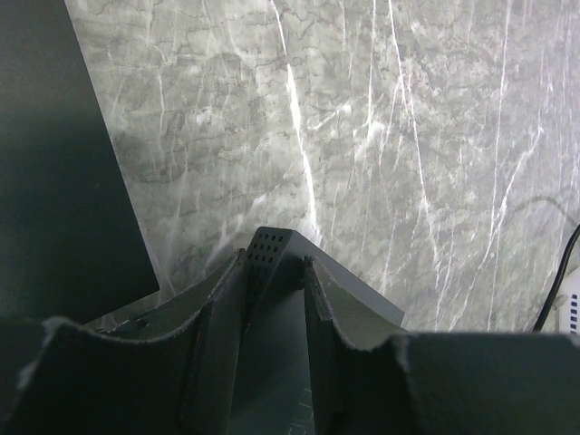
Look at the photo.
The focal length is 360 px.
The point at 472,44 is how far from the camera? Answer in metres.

Around 0.299m

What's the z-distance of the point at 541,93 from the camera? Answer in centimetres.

Around 42.0cm

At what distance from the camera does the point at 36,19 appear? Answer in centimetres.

Around 9.0cm

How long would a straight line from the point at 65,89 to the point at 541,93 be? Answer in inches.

Around 19.7in

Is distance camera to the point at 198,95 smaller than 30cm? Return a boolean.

True

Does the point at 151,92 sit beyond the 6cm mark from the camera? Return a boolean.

True

